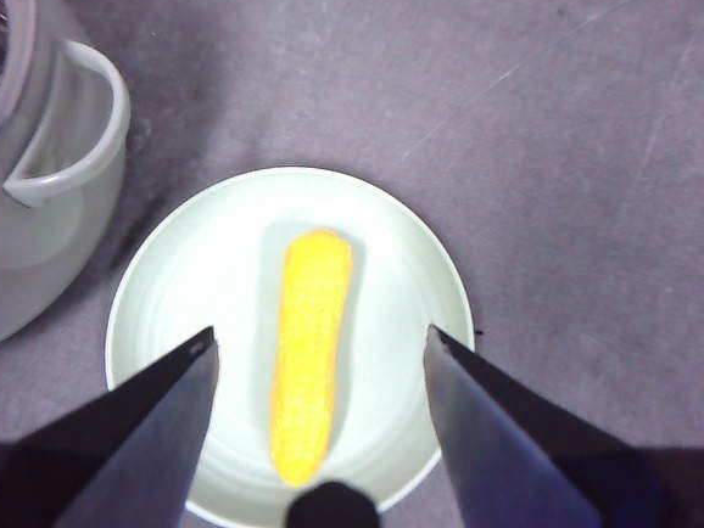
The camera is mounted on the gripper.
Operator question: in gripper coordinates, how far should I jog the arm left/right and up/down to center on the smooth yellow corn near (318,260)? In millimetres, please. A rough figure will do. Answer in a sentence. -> Go 3 mm left and 50 mm down.
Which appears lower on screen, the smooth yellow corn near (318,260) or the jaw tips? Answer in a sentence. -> The jaw tips are lower in the image.
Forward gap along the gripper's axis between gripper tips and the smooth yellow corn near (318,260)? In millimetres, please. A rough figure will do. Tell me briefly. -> Around 160 mm to go.
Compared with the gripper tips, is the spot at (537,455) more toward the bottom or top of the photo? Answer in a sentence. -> The spot at (537,455) is closer to the bottom edge than the gripper tips.
